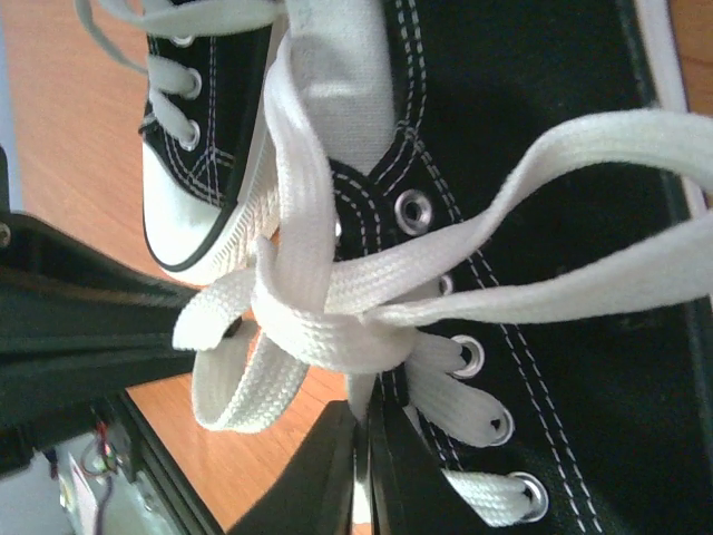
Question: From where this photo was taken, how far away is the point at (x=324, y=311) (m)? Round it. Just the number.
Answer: 0.07

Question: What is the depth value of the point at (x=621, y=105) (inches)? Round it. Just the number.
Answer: 3

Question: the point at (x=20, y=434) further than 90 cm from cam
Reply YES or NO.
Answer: NO

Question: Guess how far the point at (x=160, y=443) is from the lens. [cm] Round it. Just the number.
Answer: 36

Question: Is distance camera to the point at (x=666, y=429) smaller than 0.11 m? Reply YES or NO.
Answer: YES

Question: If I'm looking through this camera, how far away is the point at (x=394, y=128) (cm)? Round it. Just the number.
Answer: 10

